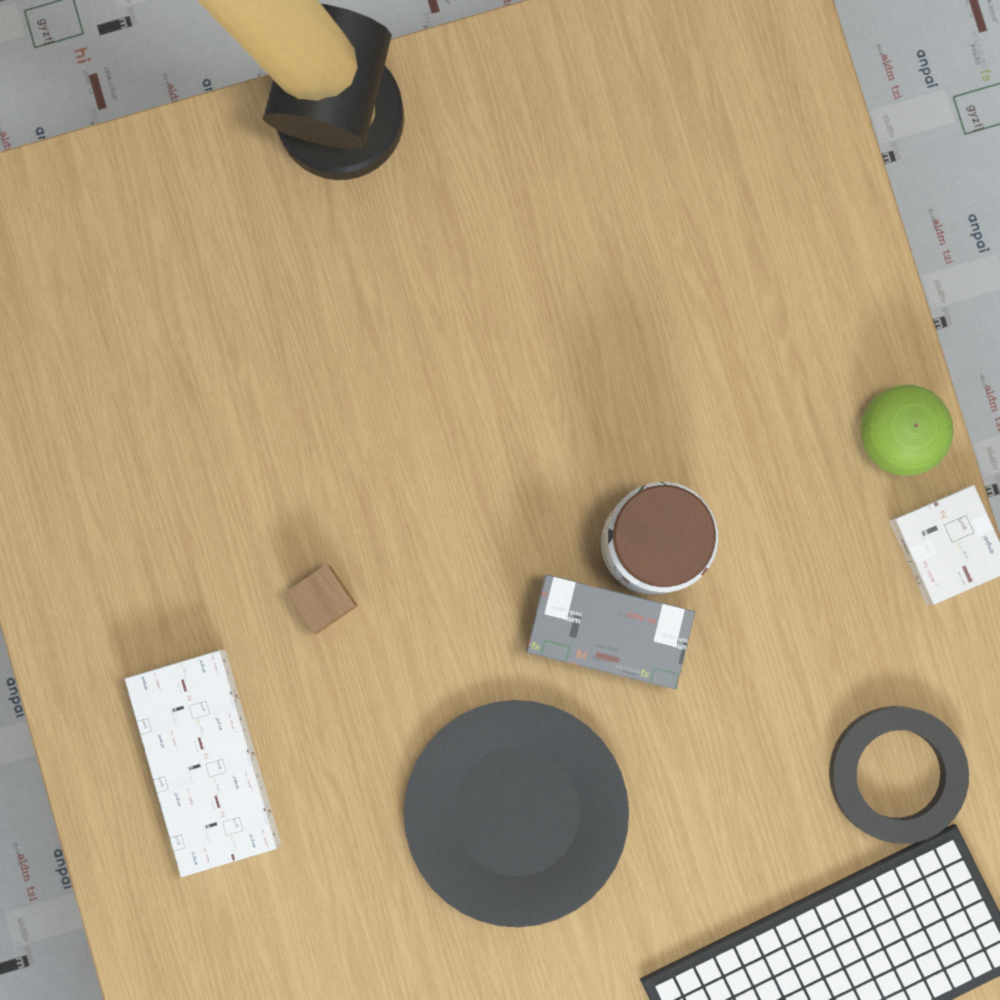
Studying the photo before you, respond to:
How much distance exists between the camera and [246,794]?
166.9cm

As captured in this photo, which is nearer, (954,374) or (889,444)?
(889,444)

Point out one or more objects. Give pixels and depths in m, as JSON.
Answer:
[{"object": "plate", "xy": [516, 813], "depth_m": 1.702}]

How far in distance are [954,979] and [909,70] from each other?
1435mm

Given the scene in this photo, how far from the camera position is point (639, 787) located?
1.707 metres

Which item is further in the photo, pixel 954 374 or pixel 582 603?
pixel 954 374

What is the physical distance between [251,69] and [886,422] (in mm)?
1341

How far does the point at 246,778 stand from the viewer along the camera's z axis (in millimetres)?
1670

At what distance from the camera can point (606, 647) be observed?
1.644m

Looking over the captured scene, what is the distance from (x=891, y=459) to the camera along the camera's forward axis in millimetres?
1668

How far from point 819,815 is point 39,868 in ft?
4.272

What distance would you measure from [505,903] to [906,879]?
1.121 ft

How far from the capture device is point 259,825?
1.668 m

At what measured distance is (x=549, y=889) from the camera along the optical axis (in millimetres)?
1691

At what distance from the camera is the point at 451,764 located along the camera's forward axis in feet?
5.574

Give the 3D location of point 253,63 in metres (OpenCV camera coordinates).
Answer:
(-0.336, -0.596, 2.704)

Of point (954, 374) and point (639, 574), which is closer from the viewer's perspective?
point (639, 574)

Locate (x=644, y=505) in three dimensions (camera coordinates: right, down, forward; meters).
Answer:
(0.116, 0.004, 1.587)
